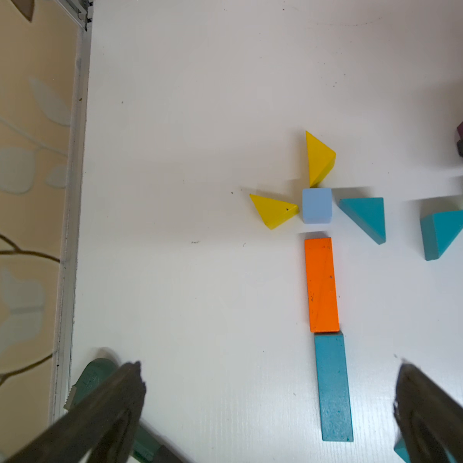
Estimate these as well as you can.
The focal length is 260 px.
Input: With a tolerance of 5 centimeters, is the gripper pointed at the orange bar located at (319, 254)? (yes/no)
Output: No.
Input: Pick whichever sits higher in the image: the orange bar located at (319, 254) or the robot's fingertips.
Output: The orange bar located at (319, 254).
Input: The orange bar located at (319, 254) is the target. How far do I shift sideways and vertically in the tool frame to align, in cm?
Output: Right: 5.4 centimeters, down: 5.6 centimeters.
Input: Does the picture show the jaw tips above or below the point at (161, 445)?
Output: Above.
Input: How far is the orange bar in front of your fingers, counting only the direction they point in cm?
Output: About 16.9 centimeters.
